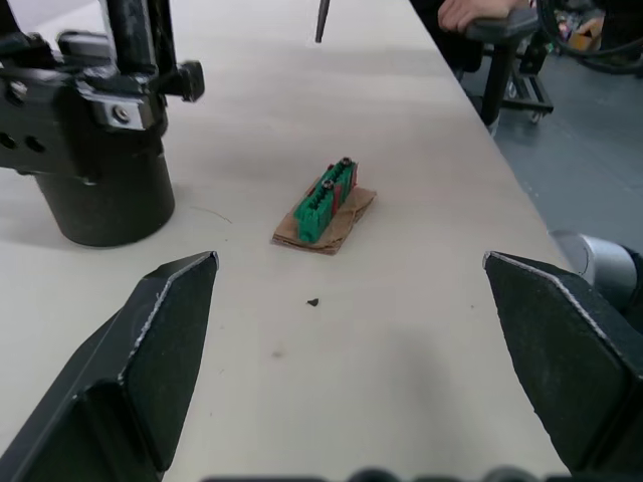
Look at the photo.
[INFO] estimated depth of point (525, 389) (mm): 81
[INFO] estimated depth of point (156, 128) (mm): 146
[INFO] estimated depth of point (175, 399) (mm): 72
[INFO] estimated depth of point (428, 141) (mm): 253
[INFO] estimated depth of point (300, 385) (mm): 125
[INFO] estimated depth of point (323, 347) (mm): 136
